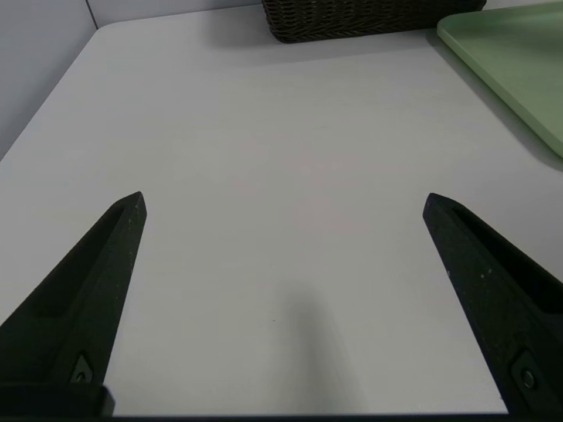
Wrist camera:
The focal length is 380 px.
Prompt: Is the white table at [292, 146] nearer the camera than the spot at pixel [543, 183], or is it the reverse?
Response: the spot at pixel [543, 183]

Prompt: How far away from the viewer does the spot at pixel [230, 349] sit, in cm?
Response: 18.2 cm

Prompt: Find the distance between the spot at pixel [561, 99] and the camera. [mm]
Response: 312 mm

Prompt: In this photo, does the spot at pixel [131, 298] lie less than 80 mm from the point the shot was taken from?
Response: no

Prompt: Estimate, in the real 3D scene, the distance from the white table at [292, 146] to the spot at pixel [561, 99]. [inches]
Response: 8.5 in

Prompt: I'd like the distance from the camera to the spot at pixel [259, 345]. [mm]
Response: 183 mm

